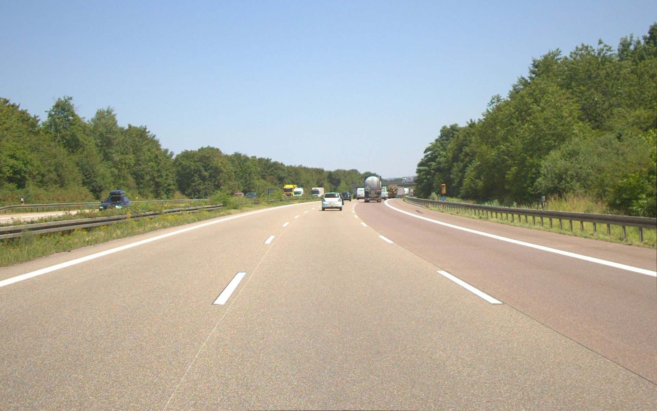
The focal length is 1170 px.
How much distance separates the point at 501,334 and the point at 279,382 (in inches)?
156

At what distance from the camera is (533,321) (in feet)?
46.6

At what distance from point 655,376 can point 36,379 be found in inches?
203

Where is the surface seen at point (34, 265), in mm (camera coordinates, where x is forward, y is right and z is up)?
(24845, -6196, -1356)

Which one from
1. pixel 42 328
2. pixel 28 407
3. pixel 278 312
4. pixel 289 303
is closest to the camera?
pixel 28 407

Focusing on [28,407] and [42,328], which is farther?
[42,328]

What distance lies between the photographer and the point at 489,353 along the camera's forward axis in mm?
11282

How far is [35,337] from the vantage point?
12503 millimetres

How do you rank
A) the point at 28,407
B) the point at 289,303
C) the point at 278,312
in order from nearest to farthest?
the point at 28,407
the point at 278,312
the point at 289,303

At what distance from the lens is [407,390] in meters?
9.12

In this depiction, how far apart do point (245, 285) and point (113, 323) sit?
18.8 feet

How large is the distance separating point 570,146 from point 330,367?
6673cm

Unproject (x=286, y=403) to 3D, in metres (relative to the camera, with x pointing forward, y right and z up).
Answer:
(8.54, -0.29, -1.46)

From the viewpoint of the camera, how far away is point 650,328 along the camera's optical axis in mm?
13287

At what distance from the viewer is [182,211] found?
204 ft

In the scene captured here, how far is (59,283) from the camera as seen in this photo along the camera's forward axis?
65.4ft

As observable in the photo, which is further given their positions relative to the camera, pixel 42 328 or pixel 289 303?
pixel 289 303

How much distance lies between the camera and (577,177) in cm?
7148

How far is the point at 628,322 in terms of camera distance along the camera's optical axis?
13974mm

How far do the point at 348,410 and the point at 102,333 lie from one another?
5099 millimetres

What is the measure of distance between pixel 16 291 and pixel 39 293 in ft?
2.27

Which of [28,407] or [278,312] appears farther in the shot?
[278,312]

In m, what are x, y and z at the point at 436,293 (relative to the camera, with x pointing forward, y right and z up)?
(17.99, 1.69, -1.40)
